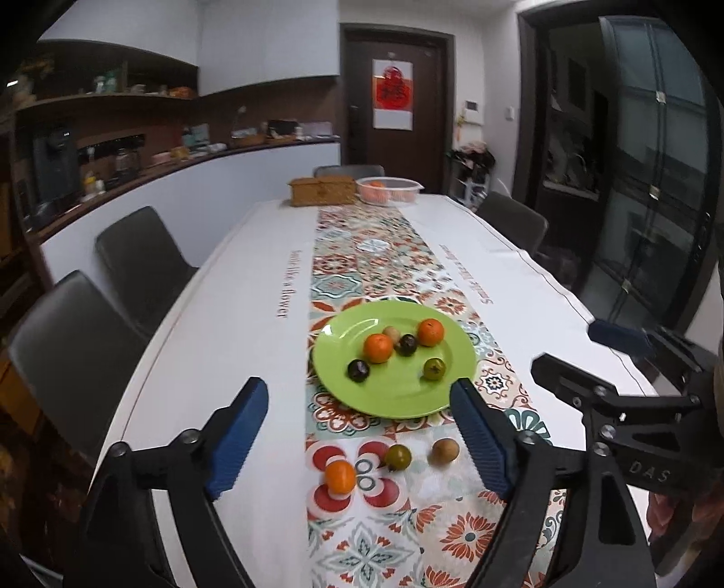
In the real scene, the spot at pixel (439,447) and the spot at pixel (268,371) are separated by 0.24 meters, point to point.
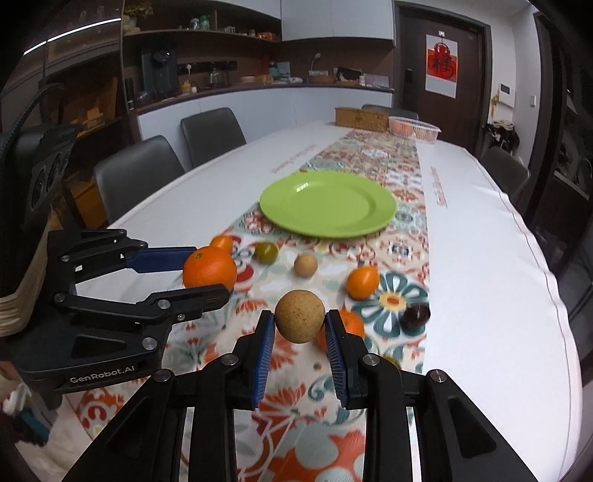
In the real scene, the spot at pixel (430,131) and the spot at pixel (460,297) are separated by 0.94 meters, point to point.
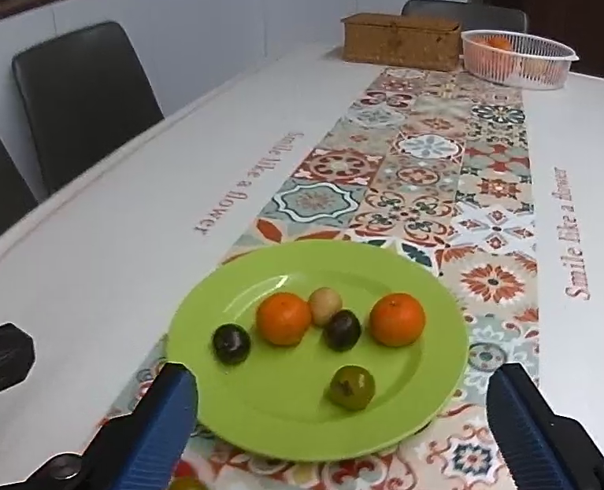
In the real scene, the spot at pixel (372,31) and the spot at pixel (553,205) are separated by 0.67 meters, point to point.
